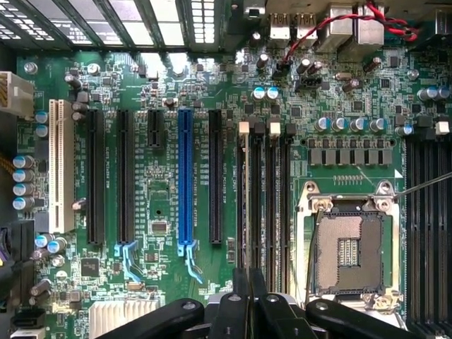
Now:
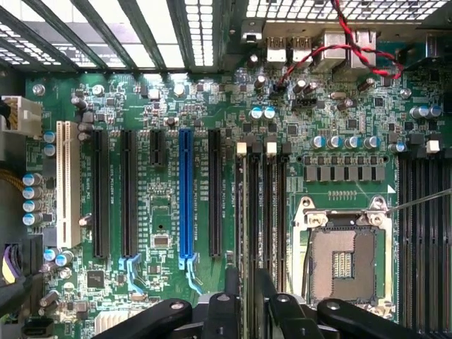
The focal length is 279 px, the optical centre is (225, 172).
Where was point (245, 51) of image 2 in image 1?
[247, 31]
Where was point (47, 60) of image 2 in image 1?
[39, 34]
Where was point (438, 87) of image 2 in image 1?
[446, 68]
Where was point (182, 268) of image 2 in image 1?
[181, 254]
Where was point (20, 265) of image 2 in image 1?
[9, 250]
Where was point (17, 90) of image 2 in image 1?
[7, 67]
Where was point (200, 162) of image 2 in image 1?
[200, 145]
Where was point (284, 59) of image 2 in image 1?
[287, 37]
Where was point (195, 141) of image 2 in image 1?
[195, 123]
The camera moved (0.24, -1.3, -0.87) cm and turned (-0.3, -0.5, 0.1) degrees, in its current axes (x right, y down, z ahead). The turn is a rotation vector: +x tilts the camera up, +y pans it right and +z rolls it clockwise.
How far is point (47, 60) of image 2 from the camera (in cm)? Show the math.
Same point in image 1: (39, 34)
Lens distortion: small
Without the rotation = (39, 34) rotated by (0.3, 0.5, -0.1) degrees = (42, 33)
Disparity in y = 33 − 60 = -27 px
Pixels from centre = 33 − 172 = -139 px
Depth = (focal length × move down − pixels from centre × move ahead) ÷ disparity = (279 × (-1.3) − (-139) × (-0.87)) ÷ (-27) = (-362.7 − 120.93) ÷ (-27) = -483.63 ÷ (-27) = 17.9 cm
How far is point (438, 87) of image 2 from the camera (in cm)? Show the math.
Same point in image 1: (446, 68)
Lens distortion: small
Without the rotation = (446, 68) rotated by (0.3, 0.5, -0.1) degrees = (450, 65)
Disparity in y = 65 − 87 = -22 px
Pixels from centre = 65 − 172 = -107 px
Depth = (focal length × move down − pixels from centre × move ahead) ÷ disparity = (279 × (-1.3) − (-107) × (-0.87)) ÷ (-22) = (-362.7 − 93.09) ÷ (-22) = -455.79 ÷ (-22) = 20.7 cm
